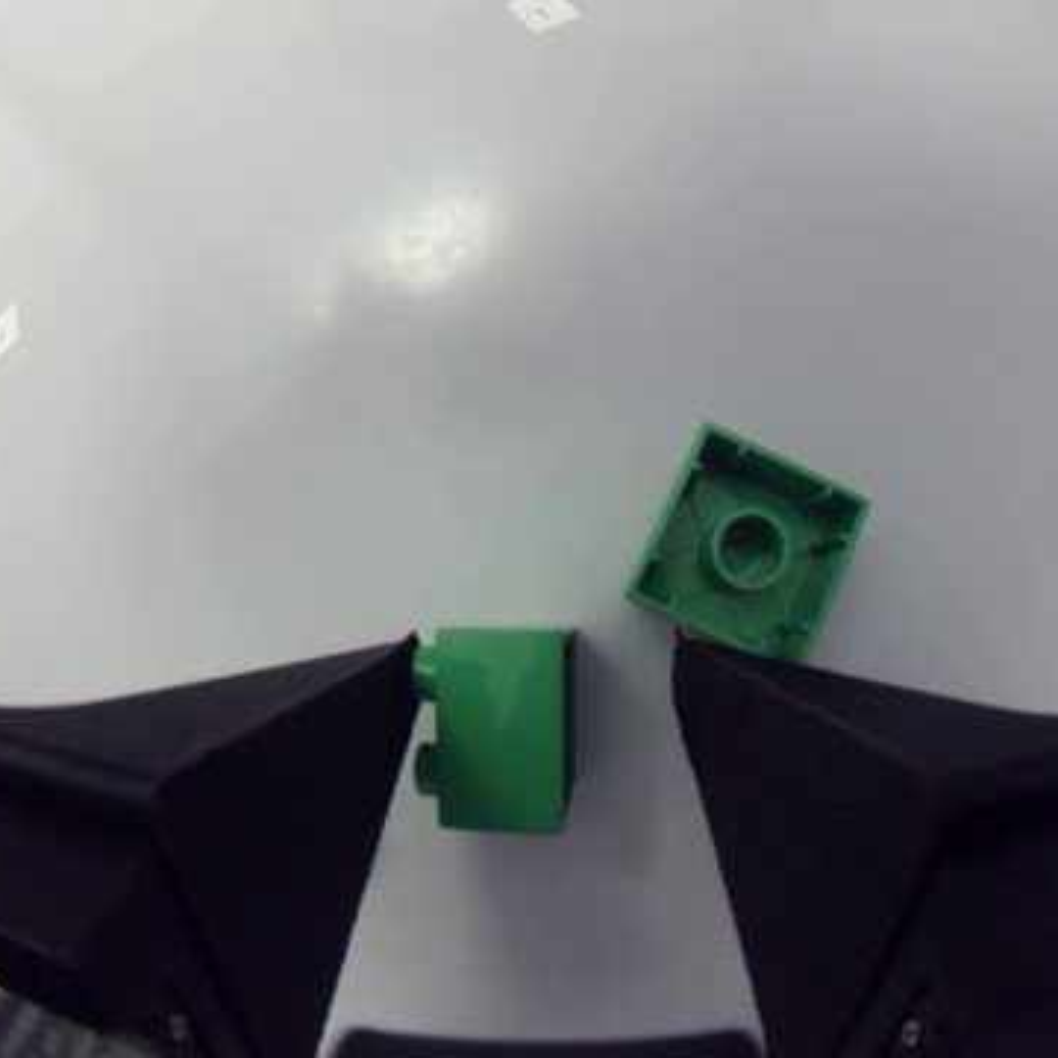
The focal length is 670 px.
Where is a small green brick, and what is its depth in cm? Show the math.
Position in the image: (504, 730)
Edges: (433, 731), (574, 731)
Span in pixels = 574 - 433 = 141 px
Physical span ~ 2.2 cm
Depth = focal length * physical span / span in pixels = 670 * 2.2 / 141 = 10.5 cm
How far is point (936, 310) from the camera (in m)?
0.13
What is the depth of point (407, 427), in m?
0.14
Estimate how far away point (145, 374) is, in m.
0.15
